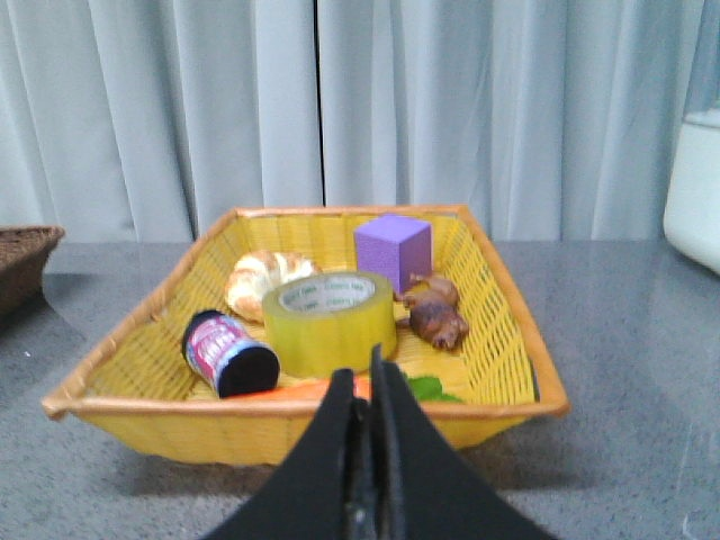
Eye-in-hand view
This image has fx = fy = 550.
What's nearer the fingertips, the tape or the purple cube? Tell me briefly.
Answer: The tape sits closer.
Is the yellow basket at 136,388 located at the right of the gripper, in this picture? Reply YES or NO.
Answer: NO
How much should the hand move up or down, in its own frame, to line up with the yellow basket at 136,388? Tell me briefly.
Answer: Move the gripper 14.2 centimetres down.
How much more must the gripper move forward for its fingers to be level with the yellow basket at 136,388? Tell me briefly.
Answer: 21.8 centimetres forward.
